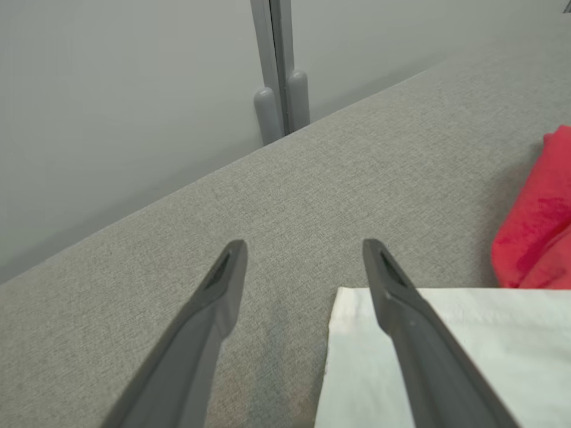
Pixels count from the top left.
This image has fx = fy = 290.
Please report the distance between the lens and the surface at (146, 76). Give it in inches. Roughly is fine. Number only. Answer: 16
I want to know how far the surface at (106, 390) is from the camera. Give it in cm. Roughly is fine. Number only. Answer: 17
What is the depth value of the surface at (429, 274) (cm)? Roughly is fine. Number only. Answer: 19
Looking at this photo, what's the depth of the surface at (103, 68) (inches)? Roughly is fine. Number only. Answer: 14
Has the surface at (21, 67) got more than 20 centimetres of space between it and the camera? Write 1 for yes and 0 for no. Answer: 1
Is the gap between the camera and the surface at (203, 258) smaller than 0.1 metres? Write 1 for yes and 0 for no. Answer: 0
